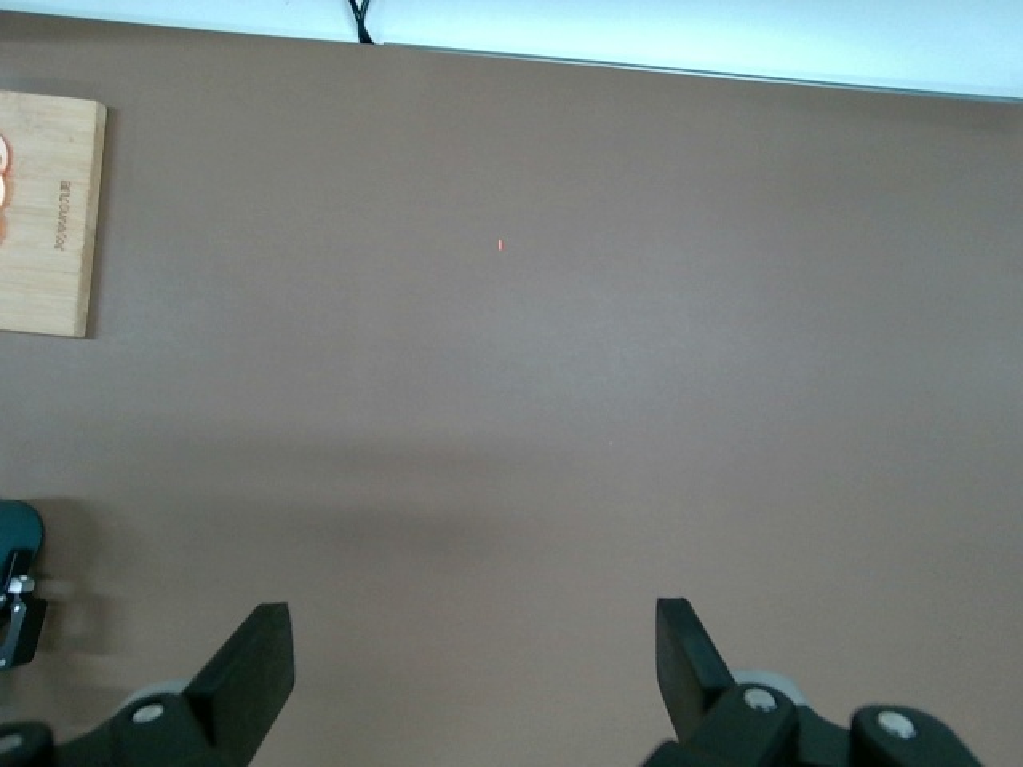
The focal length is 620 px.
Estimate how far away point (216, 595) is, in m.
0.63
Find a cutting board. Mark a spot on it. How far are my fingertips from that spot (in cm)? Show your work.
Where the fingertips would meet: pixel (474, 611), depth ≈ 16.4 cm
Cutting board: pixel (51, 136), depth ≈ 61.3 cm
Forward = object depth − fingertip depth = 61.3 − 16.4 = 44.9 cm
Right of the fingertips ≈ -45.3 cm
Down from the fingertips ≈ -30.9 cm
Straight-line distance = √(forward² + right² + down²) = √(44.9² + (-45.3)² + (-30.9)²) = 70.9 cm
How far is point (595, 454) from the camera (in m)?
0.63
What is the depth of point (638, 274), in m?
0.63
